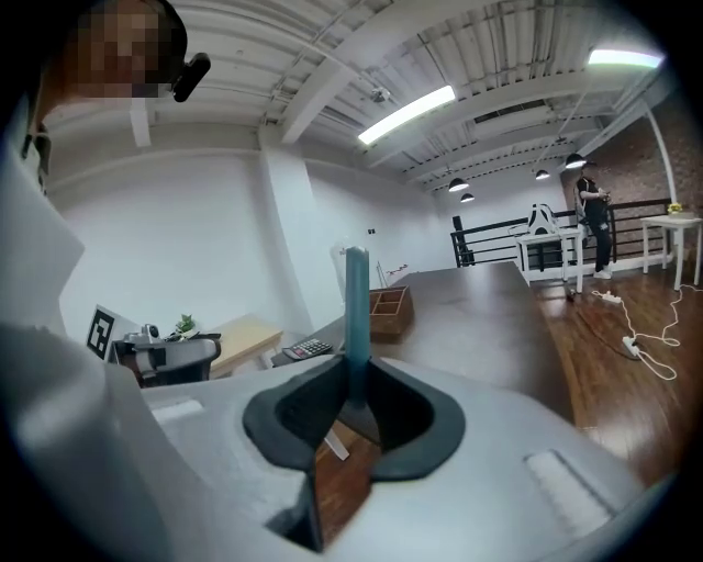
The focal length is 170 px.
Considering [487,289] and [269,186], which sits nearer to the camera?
[487,289]

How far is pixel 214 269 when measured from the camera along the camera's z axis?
1.392 metres

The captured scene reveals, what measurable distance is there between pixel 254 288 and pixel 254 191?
1.143 metres

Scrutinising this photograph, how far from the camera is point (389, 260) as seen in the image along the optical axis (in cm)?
343.1

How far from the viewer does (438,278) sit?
1.004 m

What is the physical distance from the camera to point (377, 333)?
565 mm

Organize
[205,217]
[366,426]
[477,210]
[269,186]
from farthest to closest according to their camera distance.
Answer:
[477,210], [269,186], [205,217], [366,426]

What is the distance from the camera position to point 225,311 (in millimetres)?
1443

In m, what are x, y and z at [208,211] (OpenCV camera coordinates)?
(-1.517, -0.699, 1.328)

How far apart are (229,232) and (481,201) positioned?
663.7 centimetres

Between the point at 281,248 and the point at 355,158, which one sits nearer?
the point at 281,248

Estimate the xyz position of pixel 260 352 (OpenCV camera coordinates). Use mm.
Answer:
(-490, 390, 763)

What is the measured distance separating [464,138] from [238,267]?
5020mm

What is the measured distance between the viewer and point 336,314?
2121 mm

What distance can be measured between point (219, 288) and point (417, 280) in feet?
6.019

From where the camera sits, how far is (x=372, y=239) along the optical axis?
122.58 inches

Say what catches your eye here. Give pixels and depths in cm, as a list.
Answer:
- dark table [483, 307]: 49.5 cm
- knife [356, 302]: 10.0 cm

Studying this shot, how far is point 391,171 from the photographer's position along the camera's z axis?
12.752 feet
